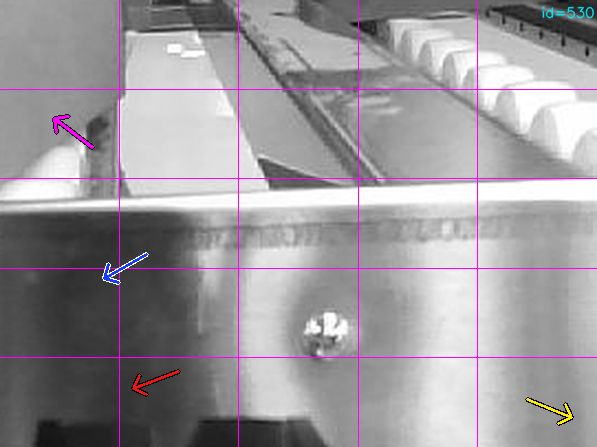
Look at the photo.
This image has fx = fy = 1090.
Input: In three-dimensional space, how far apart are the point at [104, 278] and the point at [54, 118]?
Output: 5.5in
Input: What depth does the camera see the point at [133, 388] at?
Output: 7.6in
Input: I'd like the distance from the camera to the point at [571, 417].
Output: 8.2in
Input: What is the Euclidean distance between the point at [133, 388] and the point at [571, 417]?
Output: 3.2in
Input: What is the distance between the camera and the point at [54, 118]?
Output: 12.4in
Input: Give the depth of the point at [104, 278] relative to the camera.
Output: 7.4in
